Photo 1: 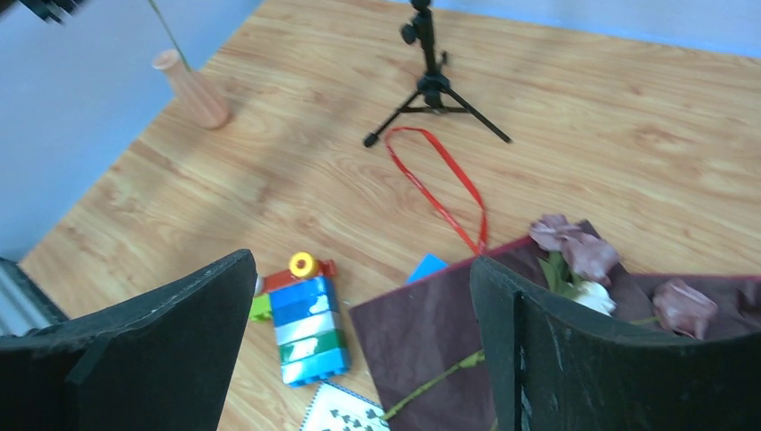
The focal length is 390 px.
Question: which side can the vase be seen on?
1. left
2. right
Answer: 1

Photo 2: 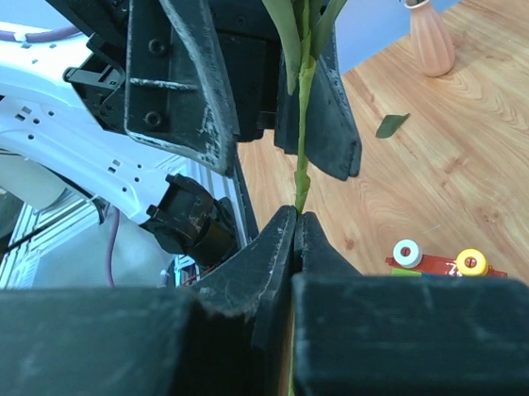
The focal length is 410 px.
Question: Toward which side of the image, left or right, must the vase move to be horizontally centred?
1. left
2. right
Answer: 1

